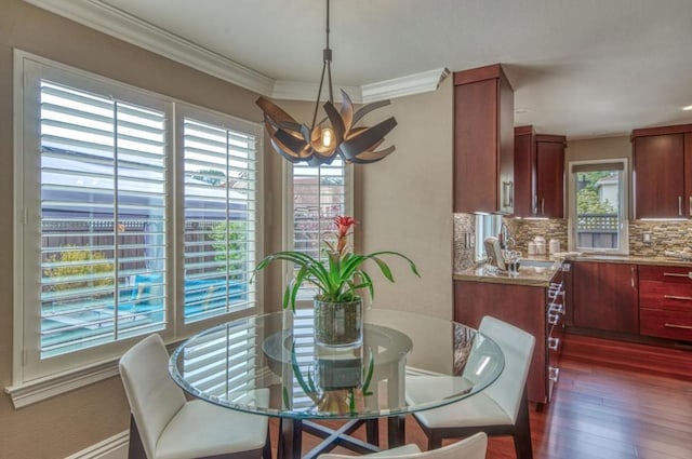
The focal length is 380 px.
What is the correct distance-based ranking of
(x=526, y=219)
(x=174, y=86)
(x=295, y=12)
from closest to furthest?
(x=295, y=12)
(x=174, y=86)
(x=526, y=219)

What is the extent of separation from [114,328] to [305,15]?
6.76 ft

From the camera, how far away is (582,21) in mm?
2203

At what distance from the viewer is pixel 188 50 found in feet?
8.25

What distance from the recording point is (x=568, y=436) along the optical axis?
2.45 metres

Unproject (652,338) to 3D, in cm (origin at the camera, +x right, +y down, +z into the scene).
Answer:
(346, 123, 431)

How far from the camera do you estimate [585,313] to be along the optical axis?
15.1 feet

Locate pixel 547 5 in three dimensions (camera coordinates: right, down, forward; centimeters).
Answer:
(108, -120, 205)

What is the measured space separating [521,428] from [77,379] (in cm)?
219

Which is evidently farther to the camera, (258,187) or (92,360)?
(258,187)

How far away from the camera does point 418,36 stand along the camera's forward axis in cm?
240

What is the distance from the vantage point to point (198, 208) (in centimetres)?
262

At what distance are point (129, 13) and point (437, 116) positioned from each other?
219 centimetres

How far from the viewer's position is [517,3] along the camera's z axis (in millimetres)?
2037

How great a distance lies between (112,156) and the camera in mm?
2111

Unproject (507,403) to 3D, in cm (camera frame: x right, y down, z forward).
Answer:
(75, 81, 177)

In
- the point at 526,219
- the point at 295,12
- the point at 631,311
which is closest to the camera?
the point at 295,12

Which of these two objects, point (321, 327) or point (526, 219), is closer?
point (321, 327)

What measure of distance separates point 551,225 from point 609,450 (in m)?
3.59

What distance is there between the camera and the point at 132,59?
228cm

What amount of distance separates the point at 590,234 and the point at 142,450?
5.53 meters

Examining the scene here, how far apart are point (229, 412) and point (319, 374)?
20.2 inches

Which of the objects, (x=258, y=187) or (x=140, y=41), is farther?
(x=258, y=187)
